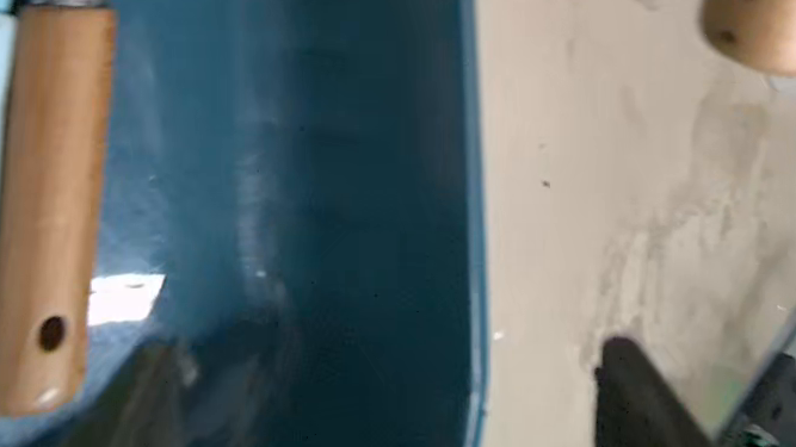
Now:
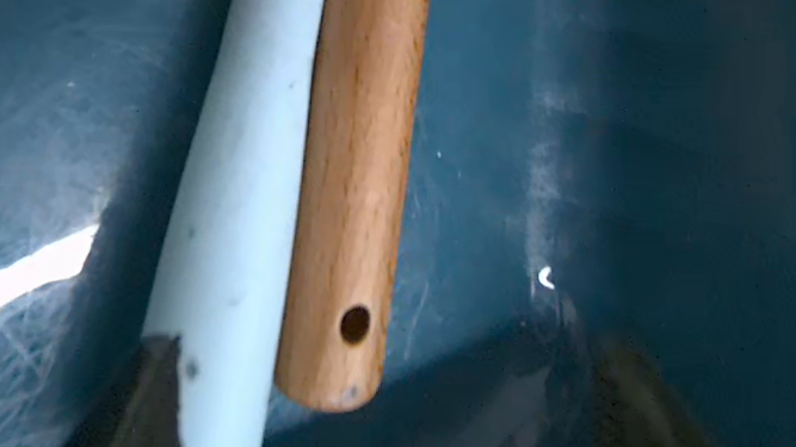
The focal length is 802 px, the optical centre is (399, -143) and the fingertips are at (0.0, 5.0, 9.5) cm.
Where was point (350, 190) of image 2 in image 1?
[40, 216]
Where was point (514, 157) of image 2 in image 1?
[226, 170]
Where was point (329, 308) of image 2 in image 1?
[26, 323]
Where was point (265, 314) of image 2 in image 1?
out of view
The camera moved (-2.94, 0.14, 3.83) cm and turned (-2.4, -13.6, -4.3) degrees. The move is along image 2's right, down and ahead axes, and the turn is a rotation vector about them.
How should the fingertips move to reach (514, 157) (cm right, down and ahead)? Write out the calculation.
Same point in image 1: (226, 170)
Lens distortion: small
Without the rotation = (226, 170) rotated by (2.4, 13.6, 4.3) degrees = (399, 118)
Disparity in x = 399 − 514 = -115 px
Pixels from centre = 399 − 399 = 0 px
Depth = (focal length × move right − pixels from centre × move ahead) ÷ disparity = (802 × (-2.94) − 0 × 3.83) ÷ (-115) = (-2357.88 − 0) ÷ (-115) = -2357.88 ÷ (-115) = 20.5 cm
Right of the camera ≈ 3.0 cm
Down from the camera ≈ 7.2 cm
Offset = (right, down, depth) − fingertips = (3.0, 7.2, 20.5) − (0.0, 5.0, 9.5) = (3.0, 2.2, 11.0) cm
If I closed now, would that point be between the fingertips? no
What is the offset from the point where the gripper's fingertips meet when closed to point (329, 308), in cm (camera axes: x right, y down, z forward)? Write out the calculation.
Same point in image 1: (26, 323)
Lens distortion: small
Without the rotation = (26, 323) rotated by (2.4, 13.6, 4.3) degrees = (215, 226)
Disparity in x = 215 − 329 = -114 px
Pixels from centre = 215 − 399 = -184 px
Depth = (focal length × move right − pixels from centre × move ahead) ÷ disparity = (802 × (-2.94) − (-184) × 3.83) ÷ (-114) = (-2357.88 − (-704.72)) ÷ (-114) = -1653.16 ÷ (-114) = 14.5 cm
Right of the camera ≈ -1.3 cm
Down from the camera ≈ 7.6 cm
Offset = (right, down, depth) − fingertips = (-1.3, 7.6, 14.5) − (0.0, 5.0, 9.5) = (-1.3, 2.6, 5.0) cm
If I closed now, would that point be between the fingertips? no
